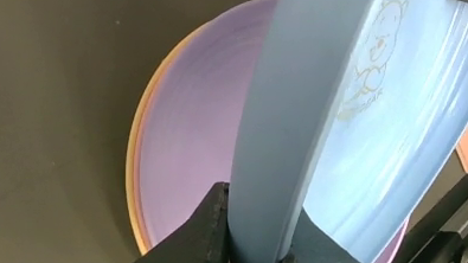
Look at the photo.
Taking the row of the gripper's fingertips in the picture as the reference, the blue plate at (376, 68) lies above it.
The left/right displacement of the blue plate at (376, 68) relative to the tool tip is 2 inches to the right.
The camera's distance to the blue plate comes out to 7 inches.
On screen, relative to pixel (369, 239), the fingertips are higher.
